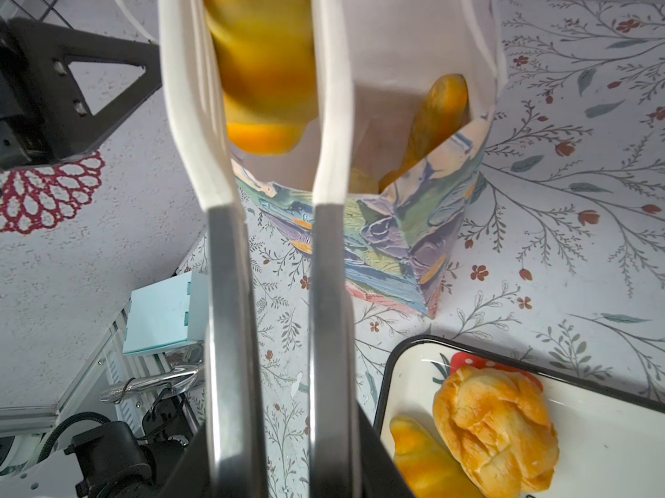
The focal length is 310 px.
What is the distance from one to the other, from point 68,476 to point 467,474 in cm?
36.6

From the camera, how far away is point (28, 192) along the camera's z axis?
0.383 meters

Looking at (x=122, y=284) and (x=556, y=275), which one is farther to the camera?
(x=122, y=284)

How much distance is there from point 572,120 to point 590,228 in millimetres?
116

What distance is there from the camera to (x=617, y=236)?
32.2 centimetres

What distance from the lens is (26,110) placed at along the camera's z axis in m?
0.128

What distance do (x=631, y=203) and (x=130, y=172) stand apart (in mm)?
631

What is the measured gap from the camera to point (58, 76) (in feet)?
0.479

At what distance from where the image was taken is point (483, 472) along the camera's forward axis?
0.900ft

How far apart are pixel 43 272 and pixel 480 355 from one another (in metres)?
0.625

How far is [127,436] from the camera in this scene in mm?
330

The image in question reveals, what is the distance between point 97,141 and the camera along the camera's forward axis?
164 millimetres

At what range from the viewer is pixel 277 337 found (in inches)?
16.88

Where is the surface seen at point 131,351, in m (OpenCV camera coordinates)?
(-0.334, 0.158, 0.480)

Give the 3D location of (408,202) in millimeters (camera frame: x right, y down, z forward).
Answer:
(32, -19, 141)

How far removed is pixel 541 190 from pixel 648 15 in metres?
0.208

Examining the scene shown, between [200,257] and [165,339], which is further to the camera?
[200,257]

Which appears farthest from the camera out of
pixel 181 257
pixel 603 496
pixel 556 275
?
pixel 181 257

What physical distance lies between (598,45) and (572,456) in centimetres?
39.0

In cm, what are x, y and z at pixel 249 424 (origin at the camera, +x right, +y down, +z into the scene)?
(-1.5, 2.9, 5.5)

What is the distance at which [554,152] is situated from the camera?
0.362 metres

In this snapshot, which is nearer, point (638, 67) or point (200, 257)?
point (638, 67)

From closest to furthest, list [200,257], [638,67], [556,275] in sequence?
1. [556,275]
2. [638,67]
3. [200,257]
